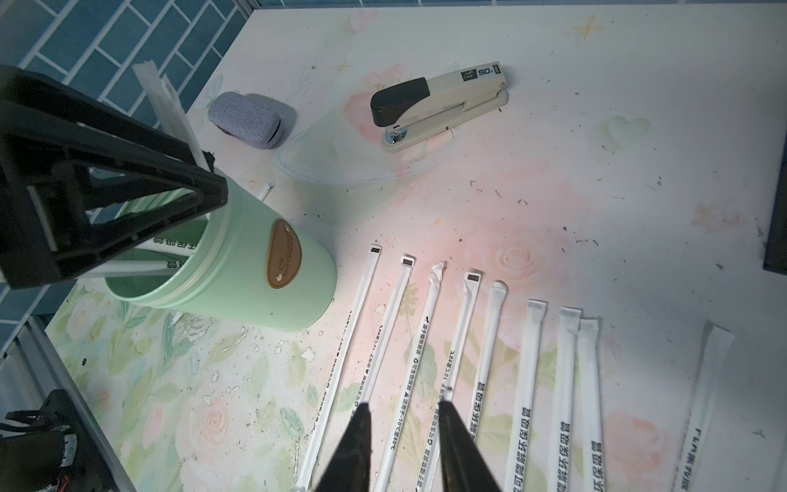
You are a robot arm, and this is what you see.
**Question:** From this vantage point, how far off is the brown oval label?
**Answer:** 241 millimeters

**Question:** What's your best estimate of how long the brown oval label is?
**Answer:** 54 millimeters

